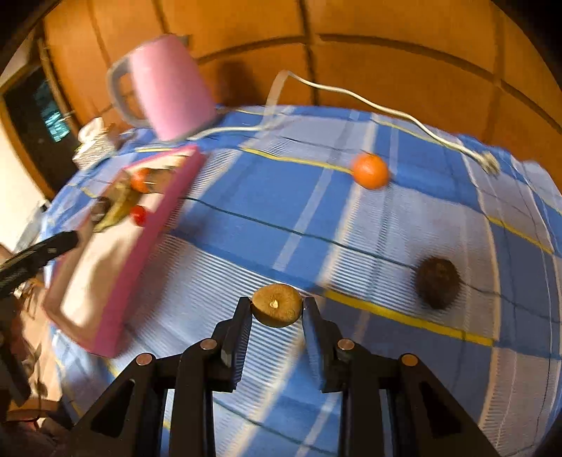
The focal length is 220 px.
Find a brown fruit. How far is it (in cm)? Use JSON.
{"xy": [276, 303], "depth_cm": 11.2}
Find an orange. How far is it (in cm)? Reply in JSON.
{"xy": [371, 173], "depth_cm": 20.1}
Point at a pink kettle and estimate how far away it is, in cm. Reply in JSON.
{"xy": [176, 102], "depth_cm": 30.8}
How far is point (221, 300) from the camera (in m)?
0.17
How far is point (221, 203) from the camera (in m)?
0.23
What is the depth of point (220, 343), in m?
0.08
